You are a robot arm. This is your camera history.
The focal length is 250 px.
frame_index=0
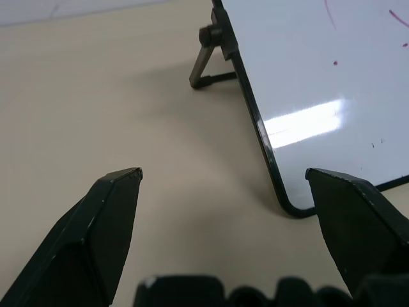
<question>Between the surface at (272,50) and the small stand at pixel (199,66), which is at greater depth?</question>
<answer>the small stand at pixel (199,66)</answer>
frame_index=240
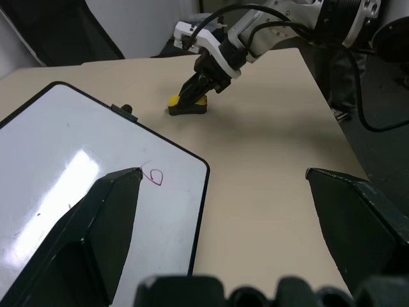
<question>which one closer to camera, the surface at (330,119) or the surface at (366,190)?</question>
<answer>the surface at (366,190)</answer>
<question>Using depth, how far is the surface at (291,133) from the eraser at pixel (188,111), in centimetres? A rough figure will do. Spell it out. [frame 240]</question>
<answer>eighteen centimetres</answer>
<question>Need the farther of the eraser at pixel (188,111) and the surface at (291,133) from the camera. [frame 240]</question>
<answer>the eraser at pixel (188,111)</answer>
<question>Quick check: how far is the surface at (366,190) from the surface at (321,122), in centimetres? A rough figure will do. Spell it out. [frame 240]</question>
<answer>thirty-six centimetres</answer>
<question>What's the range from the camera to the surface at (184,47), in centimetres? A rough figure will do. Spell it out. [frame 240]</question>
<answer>thirty-six centimetres</answer>
